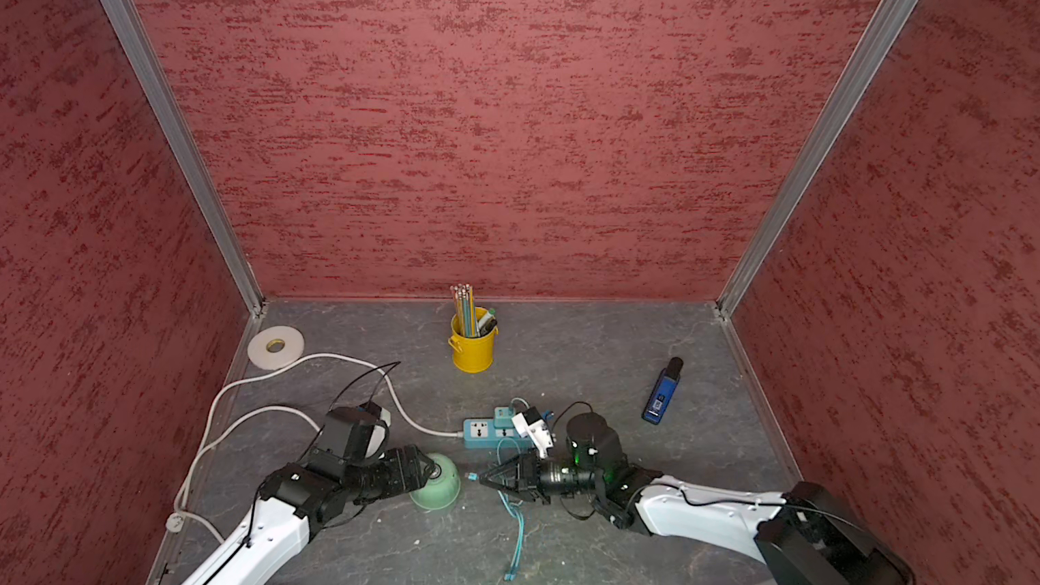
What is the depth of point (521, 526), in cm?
78.8
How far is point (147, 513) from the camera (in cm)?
86.3
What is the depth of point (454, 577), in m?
0.829
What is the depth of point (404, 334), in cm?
116.9
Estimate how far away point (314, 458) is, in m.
0.628
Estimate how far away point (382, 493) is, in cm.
72.2
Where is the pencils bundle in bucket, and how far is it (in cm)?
(466, 328), 104.2 cm
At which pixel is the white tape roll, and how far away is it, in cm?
(269, 352), 112.5 cm
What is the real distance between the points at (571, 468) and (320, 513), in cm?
36.1
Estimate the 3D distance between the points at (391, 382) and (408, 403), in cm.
6.1
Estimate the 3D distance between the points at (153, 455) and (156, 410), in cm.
7.9
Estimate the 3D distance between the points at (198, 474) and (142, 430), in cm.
17.9
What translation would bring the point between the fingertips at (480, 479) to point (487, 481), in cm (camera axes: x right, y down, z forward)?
1.1, 0.0, -1.0
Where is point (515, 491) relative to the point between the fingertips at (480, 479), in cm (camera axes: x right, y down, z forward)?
5.2, 0.5, -4.8
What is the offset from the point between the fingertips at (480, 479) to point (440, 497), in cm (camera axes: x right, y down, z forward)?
-6.5, 3.4, 1.9
